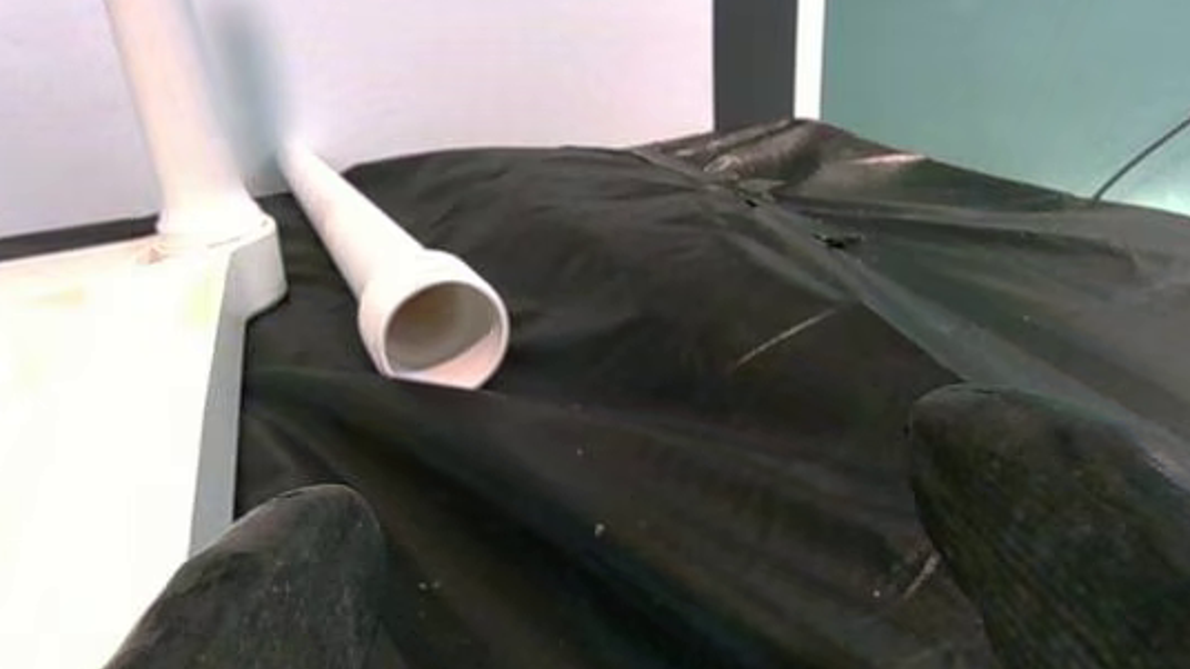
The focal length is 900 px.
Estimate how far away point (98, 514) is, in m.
0.231
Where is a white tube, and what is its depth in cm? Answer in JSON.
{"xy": [209, 207], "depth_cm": 43.2}
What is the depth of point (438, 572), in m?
0.251
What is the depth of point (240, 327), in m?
0.408
